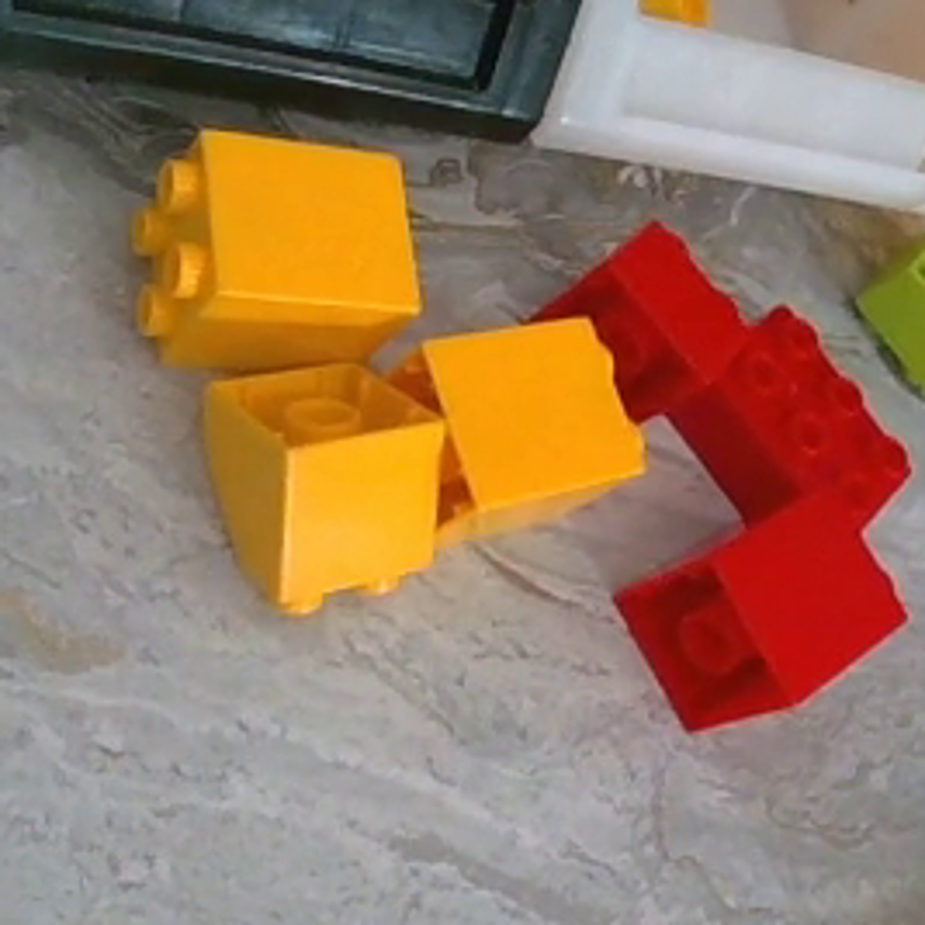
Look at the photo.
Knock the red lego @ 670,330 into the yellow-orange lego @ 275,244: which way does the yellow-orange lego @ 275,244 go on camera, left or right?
left

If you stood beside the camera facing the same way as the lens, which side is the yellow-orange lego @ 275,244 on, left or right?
left

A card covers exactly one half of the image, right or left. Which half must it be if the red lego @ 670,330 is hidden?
right

